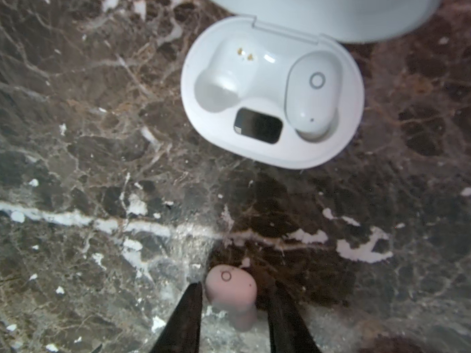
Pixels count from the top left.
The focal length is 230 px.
- Looking at the gripper camera image, is the pale pinkish-white earbud narrower than 30 mm? (yes/no)
- Yes.
- Compared with the pale pinkish-white earbud, is the white charging case near (273, 96) down or up in the picture?
- Up.
